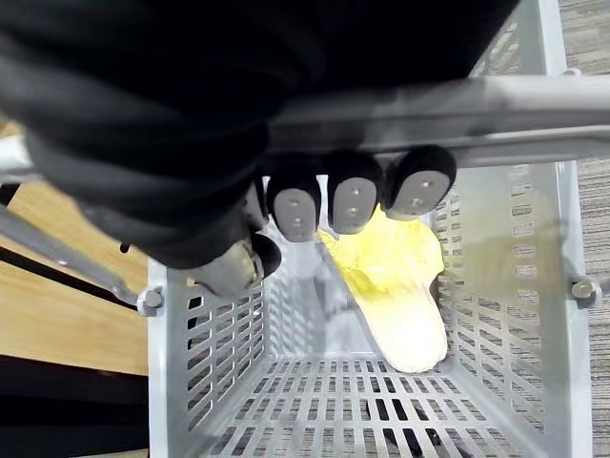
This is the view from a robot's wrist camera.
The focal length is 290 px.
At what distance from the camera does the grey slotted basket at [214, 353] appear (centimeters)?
23.6 cm

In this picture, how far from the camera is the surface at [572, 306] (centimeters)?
14.8 cm

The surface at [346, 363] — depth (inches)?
12.6 in

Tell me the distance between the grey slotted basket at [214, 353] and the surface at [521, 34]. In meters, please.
0.300 m

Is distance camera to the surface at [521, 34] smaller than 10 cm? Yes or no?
no

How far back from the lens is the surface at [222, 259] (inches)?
3.2 in

